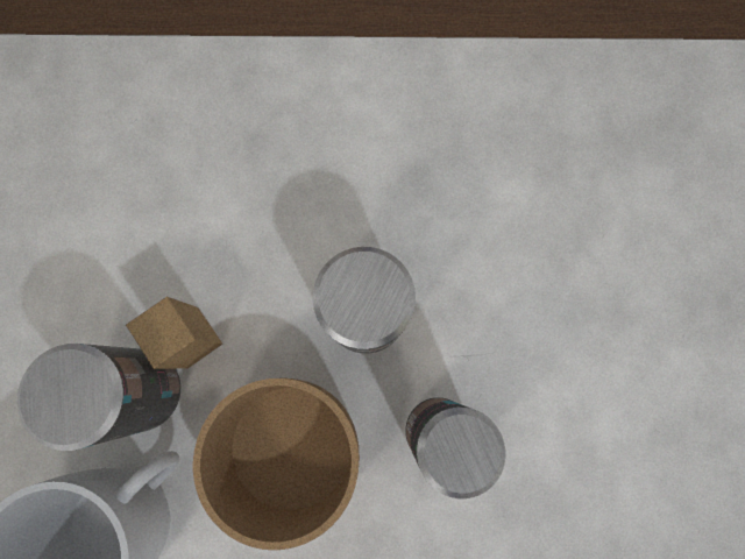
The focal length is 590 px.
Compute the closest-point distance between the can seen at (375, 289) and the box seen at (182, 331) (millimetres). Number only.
88
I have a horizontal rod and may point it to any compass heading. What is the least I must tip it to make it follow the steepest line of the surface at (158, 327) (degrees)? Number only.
0
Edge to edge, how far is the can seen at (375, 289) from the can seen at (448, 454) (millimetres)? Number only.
52
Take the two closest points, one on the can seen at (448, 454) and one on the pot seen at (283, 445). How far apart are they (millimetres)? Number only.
36
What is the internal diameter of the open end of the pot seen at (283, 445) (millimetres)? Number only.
102
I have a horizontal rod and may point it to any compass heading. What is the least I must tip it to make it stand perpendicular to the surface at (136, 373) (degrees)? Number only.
0
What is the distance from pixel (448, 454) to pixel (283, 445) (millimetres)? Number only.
177
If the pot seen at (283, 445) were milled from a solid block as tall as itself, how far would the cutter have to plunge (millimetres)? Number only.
78
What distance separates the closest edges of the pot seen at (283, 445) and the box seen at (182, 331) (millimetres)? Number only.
45
